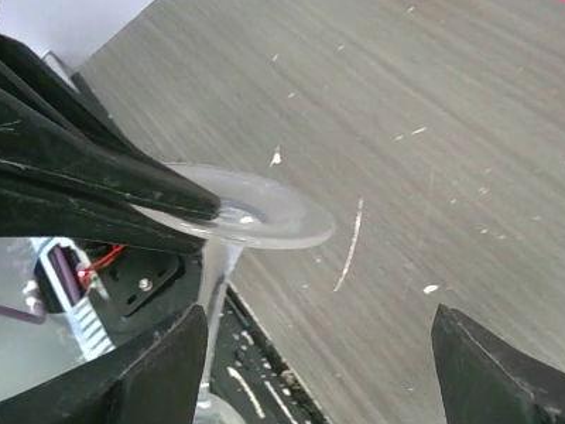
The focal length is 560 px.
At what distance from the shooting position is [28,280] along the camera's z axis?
1.832 ft

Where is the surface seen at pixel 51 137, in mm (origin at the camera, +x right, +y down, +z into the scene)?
(-51, -16, 128)

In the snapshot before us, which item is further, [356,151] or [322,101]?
[322,101]

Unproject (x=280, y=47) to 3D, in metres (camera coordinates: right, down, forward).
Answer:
(-0.001, -0.163, 0.568)

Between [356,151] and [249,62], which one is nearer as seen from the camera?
[356,151]

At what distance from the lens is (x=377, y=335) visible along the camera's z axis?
38.8cm

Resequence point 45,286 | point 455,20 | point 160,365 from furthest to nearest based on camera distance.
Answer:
point 45,286 > point 455,20 > point 160,365

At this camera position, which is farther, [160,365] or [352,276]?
[352,276]

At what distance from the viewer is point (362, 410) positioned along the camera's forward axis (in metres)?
0.367

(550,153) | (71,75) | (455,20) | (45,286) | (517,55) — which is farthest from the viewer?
(71,75)

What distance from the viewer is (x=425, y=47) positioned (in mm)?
491

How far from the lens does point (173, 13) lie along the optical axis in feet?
2.195

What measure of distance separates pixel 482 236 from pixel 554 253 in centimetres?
5.0

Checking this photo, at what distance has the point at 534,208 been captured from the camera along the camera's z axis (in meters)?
0.382

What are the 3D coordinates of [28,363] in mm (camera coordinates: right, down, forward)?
(-229, 138, 511)

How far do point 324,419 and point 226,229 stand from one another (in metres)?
0.259

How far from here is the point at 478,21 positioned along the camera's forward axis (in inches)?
18.90

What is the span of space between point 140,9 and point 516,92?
0.494 metres

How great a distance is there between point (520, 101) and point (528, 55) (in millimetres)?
45

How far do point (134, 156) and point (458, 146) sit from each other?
32.3 cm

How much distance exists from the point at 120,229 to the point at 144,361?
0.051m

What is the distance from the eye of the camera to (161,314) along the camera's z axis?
47.4 centimetres

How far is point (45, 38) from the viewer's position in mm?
726
